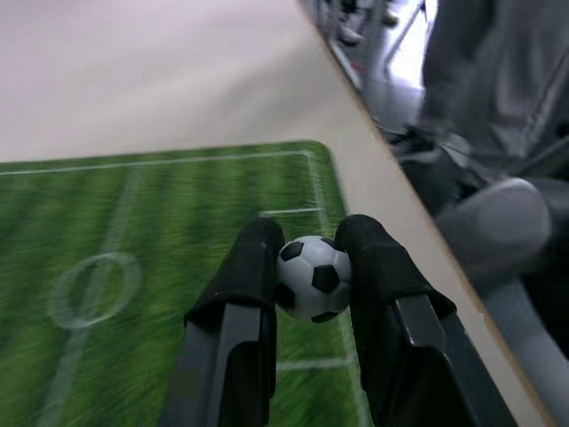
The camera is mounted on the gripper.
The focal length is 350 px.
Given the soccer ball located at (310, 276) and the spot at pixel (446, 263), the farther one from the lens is the spot at pixel (446, 263).
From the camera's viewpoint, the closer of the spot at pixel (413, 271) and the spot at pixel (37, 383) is the spot at pixel (413, 271).
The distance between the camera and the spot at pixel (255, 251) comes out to 8cm.
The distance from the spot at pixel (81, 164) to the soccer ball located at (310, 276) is 22cm.
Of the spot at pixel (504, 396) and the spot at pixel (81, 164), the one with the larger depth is the spot at pixel (81, 164).
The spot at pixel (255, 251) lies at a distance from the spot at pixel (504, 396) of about 11cm.
